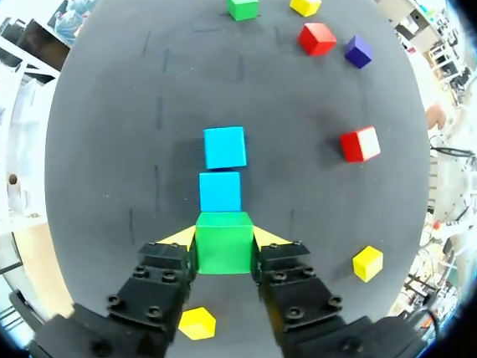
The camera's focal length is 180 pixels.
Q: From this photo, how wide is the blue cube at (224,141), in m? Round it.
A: Approximately 0.03 meters.
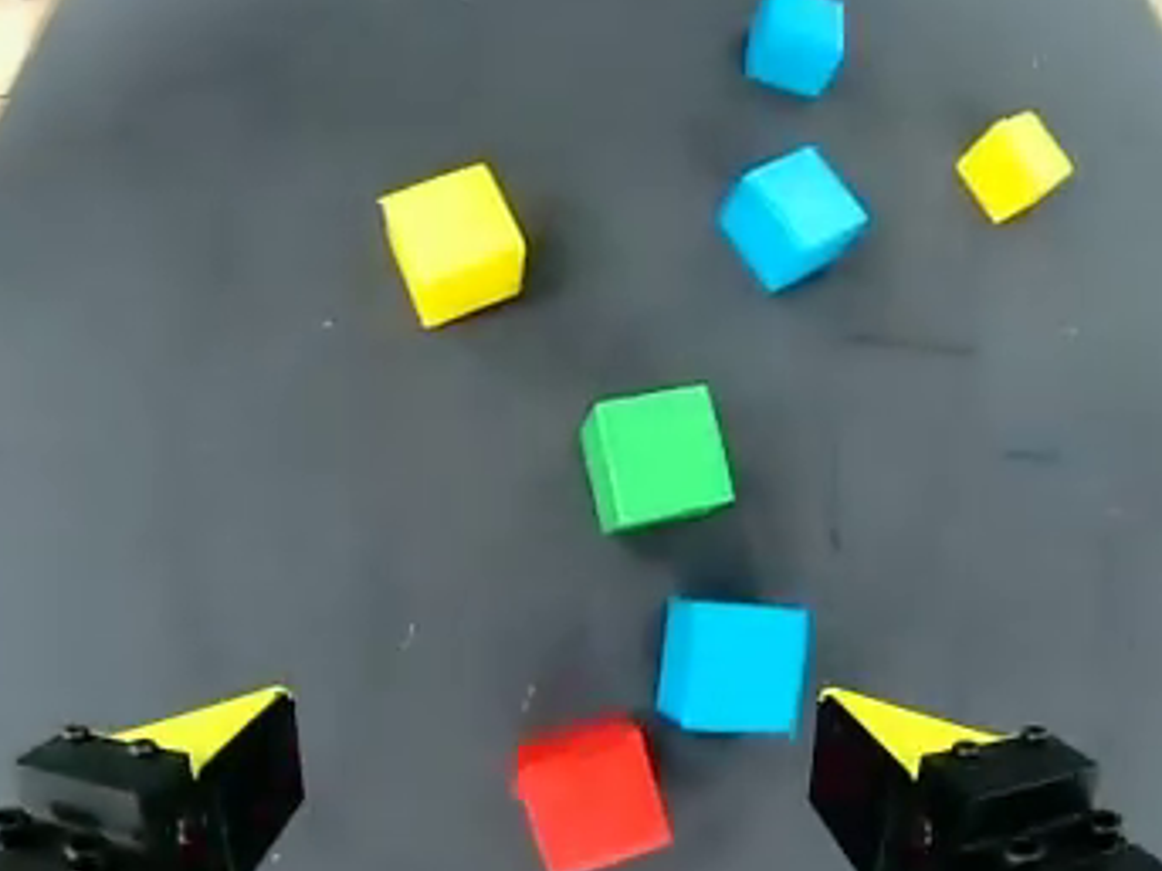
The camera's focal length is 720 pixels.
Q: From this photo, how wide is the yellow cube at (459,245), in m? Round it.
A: Approximately 0.03 meters.
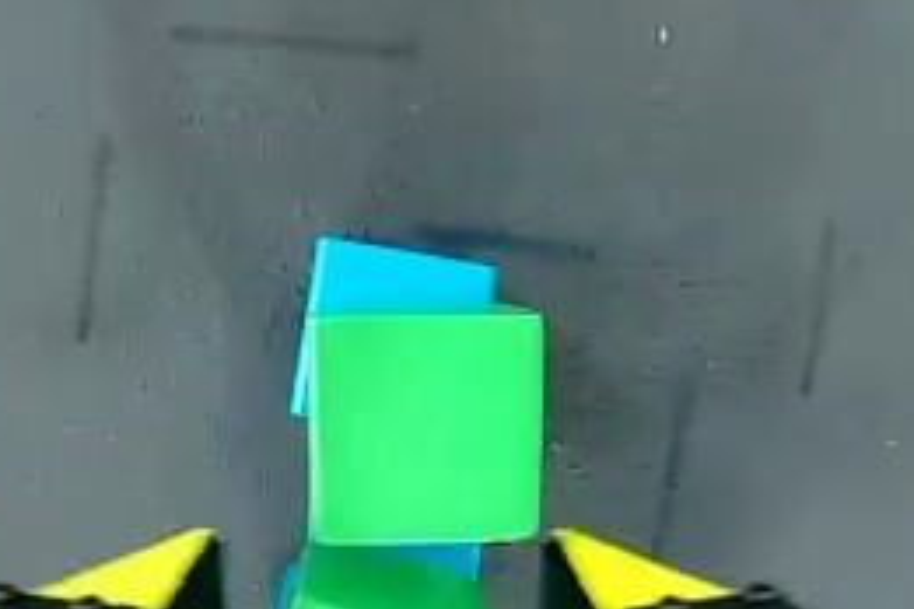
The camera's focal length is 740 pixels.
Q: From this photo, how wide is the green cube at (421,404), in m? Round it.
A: Approximately 0.03 meters.
